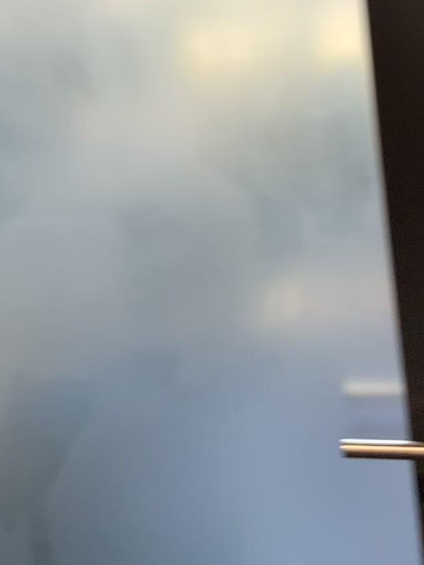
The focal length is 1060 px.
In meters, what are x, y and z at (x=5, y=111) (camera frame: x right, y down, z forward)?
(-0.25, -0.20, 1.24)

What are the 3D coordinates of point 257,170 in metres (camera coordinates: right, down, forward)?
(0.05, -0.13, 1.23)

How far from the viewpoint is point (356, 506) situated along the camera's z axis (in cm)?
135

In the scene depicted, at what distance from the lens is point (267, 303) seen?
1279 millimetres

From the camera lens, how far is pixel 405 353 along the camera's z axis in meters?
1.27

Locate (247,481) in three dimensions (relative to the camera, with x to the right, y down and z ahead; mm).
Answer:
(42, 243, 1363)

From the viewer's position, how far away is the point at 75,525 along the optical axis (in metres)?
1.42

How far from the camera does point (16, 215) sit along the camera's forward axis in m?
1.29

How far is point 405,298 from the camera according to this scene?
1.24 meters

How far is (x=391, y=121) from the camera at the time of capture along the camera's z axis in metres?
1.17

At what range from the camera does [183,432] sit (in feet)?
4.45

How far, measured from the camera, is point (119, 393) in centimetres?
135
